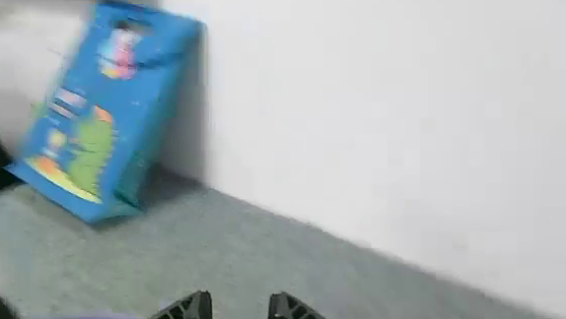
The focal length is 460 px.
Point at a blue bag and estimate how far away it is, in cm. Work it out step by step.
Location: (104, 109)
Edge pixels: (63, 207), (169, 12)
Size in the image = sqrt((169 - 63)^2 + (207 - 12)^2) = 222 px
Actual size: about 26.0 cm
Distance = focal length * actual size / size in the image = 460 * 26.0 / 222 = 53.9 cm
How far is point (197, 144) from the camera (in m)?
0.61
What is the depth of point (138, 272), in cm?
46.0
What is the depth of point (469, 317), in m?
0.41
